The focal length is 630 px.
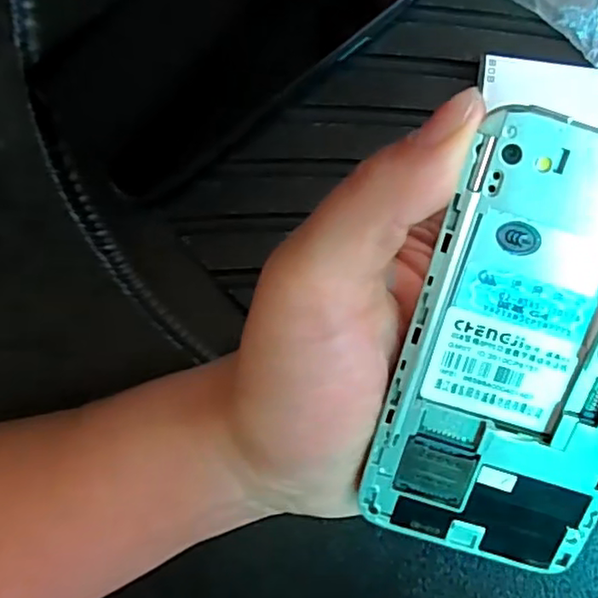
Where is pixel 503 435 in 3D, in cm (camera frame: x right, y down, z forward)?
(5.2, 3.4, 15.1)

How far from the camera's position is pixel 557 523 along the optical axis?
0.521ft

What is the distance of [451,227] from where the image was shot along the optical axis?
130mm

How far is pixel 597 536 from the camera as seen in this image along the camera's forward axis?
230 mm

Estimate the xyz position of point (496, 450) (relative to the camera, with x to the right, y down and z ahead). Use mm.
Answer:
(51, 38, 154)

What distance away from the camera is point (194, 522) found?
0.19 m

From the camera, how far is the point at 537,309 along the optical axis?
0.14m

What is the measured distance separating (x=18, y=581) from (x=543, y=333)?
0.528 ft

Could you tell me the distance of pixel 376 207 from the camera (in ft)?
0.42

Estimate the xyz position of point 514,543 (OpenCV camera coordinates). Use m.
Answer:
(0.060, 0.066, 0.166)

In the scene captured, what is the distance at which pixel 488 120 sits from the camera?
118 millimetres

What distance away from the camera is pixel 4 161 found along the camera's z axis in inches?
10.88

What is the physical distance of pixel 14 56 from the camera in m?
0.27
